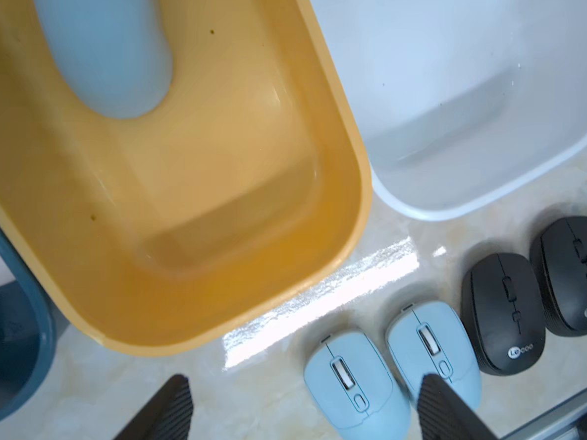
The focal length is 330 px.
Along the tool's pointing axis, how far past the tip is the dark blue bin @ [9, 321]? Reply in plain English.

Approximately 9.7 centimetres.

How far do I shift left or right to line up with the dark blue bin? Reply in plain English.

It comes to 19.1 centimetres to the left.

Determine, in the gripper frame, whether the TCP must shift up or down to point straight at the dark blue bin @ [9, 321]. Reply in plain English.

You'd move down.

